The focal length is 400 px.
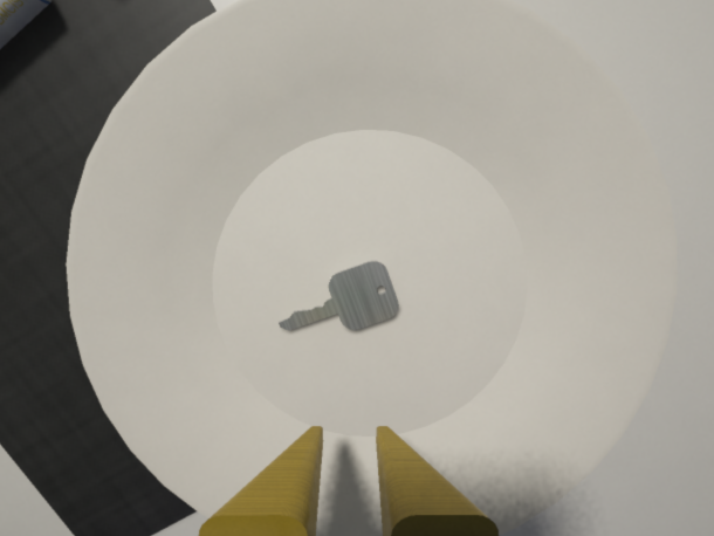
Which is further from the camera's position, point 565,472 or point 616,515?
point 616,515

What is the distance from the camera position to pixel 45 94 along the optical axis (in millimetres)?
168

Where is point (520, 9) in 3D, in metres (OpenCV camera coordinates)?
(0.058, -0.092, 0.143)

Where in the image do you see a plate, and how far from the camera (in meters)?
(402, 178), 0.171 meters

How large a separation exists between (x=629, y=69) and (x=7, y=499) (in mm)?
355

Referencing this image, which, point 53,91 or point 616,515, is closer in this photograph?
point 53,91

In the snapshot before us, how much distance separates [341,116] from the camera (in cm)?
16.4

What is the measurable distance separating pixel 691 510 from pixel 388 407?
0.17 metres

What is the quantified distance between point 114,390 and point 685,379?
260mm

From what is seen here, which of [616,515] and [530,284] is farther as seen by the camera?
[616,515]

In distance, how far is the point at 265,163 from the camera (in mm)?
169

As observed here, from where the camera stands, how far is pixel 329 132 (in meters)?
0.17

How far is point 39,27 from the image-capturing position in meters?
0.16

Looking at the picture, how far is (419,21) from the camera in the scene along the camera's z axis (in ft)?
0.48

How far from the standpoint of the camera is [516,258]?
0.18m

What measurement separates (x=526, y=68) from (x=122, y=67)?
0.532 ft

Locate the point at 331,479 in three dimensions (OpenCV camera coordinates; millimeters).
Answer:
(-12, 99, 190)

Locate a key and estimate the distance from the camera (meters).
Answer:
(352, 299), 0.178 meters

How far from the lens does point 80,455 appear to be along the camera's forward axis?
0.20 metres
